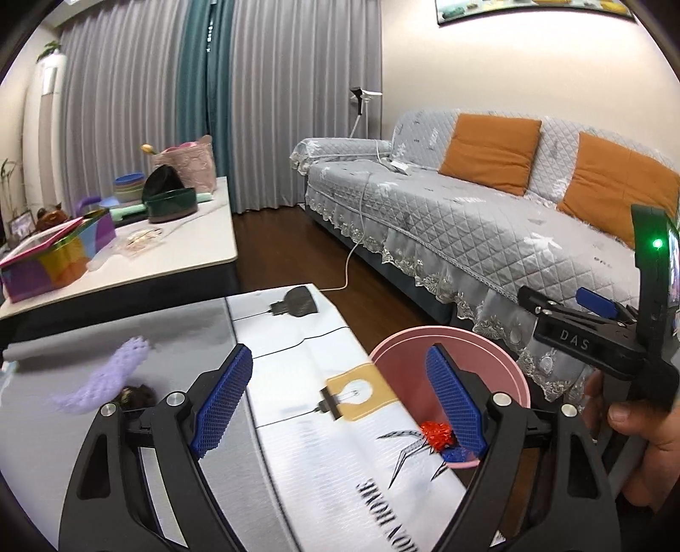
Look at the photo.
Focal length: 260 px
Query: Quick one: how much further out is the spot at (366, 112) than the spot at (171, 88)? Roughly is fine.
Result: 0.6 m
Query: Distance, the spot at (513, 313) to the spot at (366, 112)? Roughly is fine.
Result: 2.1 m
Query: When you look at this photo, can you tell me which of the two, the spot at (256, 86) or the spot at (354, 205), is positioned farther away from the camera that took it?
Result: the spot at (256, 86)
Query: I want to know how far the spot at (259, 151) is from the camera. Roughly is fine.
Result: 1.9 m
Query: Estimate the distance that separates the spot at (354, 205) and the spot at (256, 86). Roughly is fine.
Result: 1.5 m
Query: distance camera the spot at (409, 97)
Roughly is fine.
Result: 1.7 m
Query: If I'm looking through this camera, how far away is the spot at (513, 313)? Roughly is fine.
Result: 0.5 m
